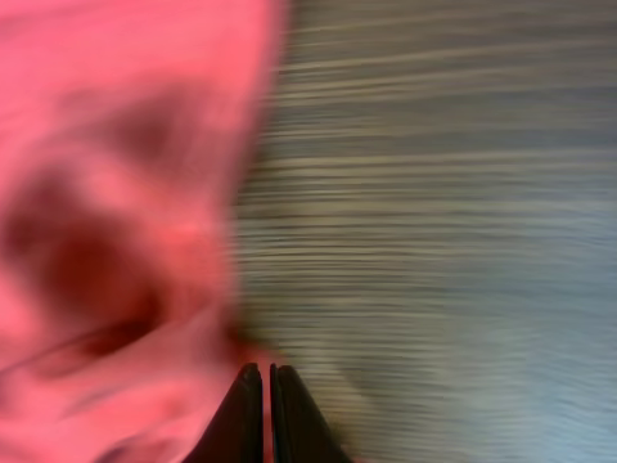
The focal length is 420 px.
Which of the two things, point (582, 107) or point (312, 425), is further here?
point (582, 107)

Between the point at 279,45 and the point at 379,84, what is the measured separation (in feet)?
0.10

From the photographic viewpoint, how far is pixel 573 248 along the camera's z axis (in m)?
0.12

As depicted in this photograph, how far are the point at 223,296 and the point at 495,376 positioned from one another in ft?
0.26

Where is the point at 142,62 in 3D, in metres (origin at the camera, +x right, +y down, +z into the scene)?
(-0.047, -0.048, 0.115)

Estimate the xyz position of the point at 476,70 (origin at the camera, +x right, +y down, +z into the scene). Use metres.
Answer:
(0.044, -0.042, 0.112)

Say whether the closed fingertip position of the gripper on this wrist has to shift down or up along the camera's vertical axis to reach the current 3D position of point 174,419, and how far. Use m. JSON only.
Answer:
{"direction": "down", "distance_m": 0.024}

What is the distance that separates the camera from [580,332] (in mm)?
119

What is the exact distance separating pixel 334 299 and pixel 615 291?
0.07 metres

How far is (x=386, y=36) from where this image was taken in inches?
4.41

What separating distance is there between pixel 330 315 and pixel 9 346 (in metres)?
0.10

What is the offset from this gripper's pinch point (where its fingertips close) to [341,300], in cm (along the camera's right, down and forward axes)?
(1.7, -1.5, 2.7)

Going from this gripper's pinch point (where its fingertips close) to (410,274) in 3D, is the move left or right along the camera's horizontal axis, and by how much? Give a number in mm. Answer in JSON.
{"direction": "right", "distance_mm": 36}

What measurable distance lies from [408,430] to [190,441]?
0.215 ft

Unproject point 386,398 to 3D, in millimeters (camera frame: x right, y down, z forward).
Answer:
(22, 49, 124)

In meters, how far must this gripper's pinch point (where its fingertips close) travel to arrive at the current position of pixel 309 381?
0.03

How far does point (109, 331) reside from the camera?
0.12 meters

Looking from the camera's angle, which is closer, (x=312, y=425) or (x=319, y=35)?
(x=312, y=425)

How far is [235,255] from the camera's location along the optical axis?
0.399ft

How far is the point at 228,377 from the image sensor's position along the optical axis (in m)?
0.12

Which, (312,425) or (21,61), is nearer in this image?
(312,425)

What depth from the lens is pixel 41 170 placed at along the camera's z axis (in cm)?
11.9

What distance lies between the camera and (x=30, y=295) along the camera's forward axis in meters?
0.12

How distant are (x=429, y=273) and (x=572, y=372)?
0.05m

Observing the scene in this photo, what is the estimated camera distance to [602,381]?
0.393 ft
